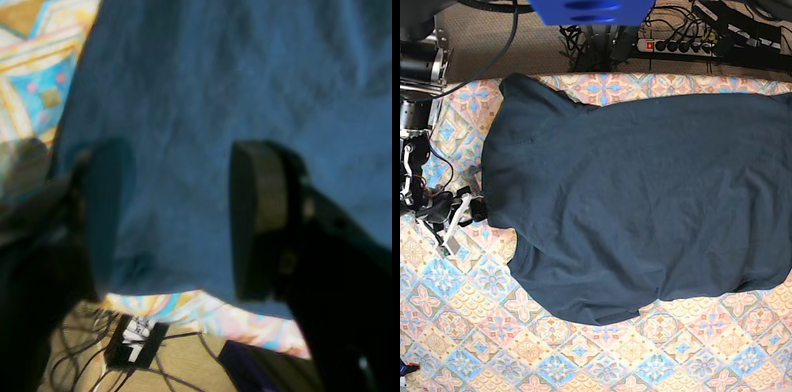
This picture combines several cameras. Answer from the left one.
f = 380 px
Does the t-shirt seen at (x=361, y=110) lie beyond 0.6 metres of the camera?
No.
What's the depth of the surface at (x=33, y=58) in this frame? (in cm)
16.4 centimetres.
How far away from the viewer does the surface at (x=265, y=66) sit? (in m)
0.203 metres.
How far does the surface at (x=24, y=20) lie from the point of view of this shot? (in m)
0.160 metres.
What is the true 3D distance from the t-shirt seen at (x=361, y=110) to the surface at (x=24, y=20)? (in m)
0.188 metres.
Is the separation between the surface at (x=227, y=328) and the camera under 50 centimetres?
Yes.
